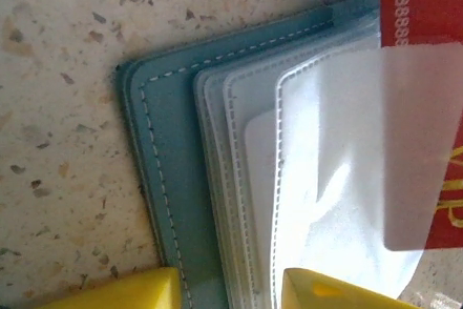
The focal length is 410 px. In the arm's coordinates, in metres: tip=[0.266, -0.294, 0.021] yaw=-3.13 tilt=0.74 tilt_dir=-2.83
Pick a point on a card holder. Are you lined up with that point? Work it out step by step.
Card holder: pixel (164, 203)
Going straight down, the gripper lands at: (210, 274)
Error right in the picture: about -0.012 m
Error up in the picture: about 0.022 m
Picture right, in the arm's axes = (cos(yaw), sin(yaw)) = (cos(-3.13), sin(-3.13)) = (-1.000, -0.012)
Picture up, in the arm's axes = (-sin(yaw), cos(yaw)) = (0.012, -1.000)
Move = error right * picture right + error up * picture up = -0.012 * (-1.000, -0.012) + 0.022 * (0.012, -1.000) = (0.012, -0.022) m
Target = tip + move = (0.266, -0.294) + (0.012, -0.022) = (0.278, -0.316) m
Length of the move = sqrt(0.012^2 + (-0.022)^2) = 0.025 m
Lined up (within 0.02 m)? 0.025 >= 0.02, so no
